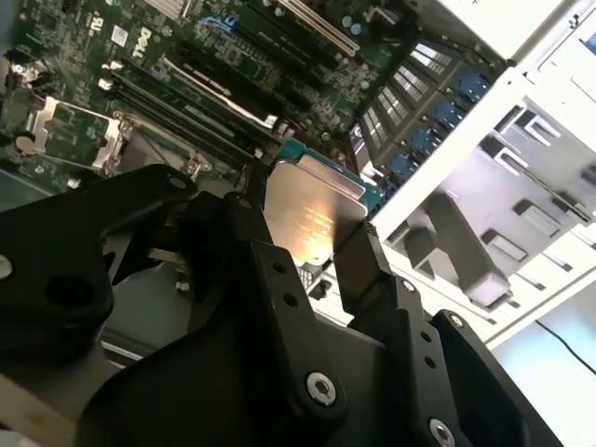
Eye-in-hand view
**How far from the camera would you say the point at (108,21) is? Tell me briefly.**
Around 12.1 inches.

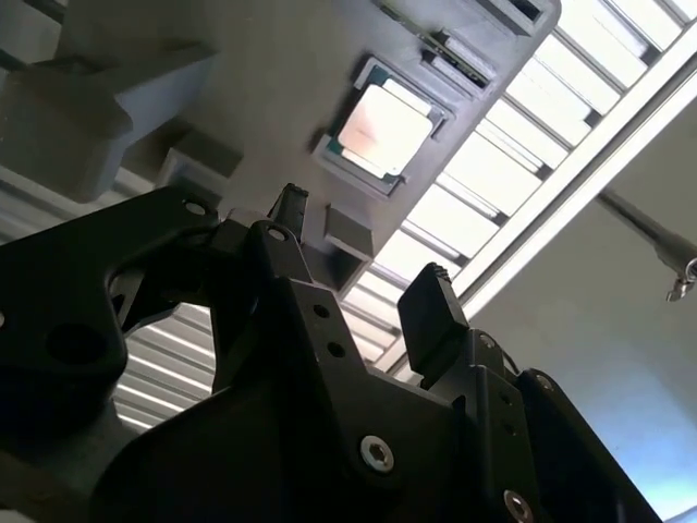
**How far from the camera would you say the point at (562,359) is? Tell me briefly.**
Around 60.0 inches.

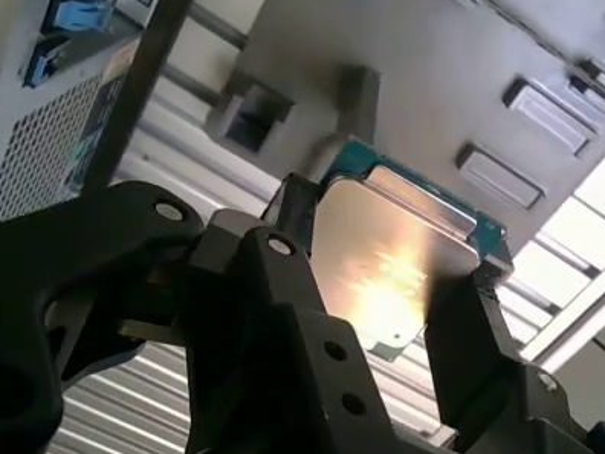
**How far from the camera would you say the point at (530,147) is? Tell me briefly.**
Around 14.2 inches.

